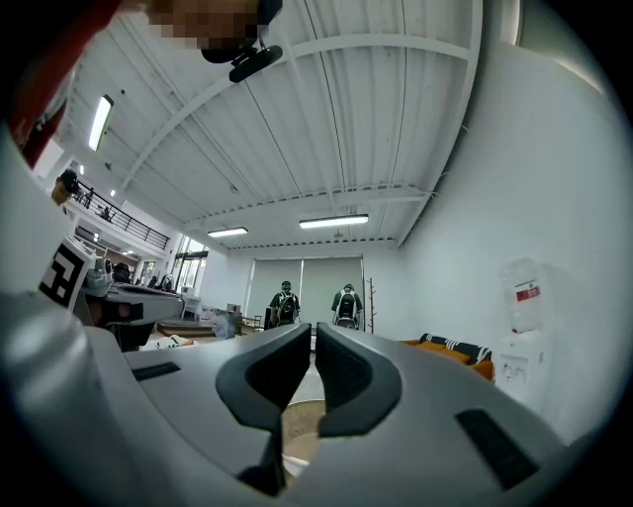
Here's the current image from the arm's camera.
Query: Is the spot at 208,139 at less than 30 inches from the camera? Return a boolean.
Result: False
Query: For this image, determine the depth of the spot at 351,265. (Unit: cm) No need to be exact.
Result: 398 centimeters or so.
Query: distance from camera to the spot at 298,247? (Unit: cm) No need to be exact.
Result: The depth is 441 centimeters.
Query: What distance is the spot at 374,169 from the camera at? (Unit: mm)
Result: That's 1851 millimeters.
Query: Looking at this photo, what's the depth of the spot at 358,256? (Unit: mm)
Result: Depth: 3971 millimeters.
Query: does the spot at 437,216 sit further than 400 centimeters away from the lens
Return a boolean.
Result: False
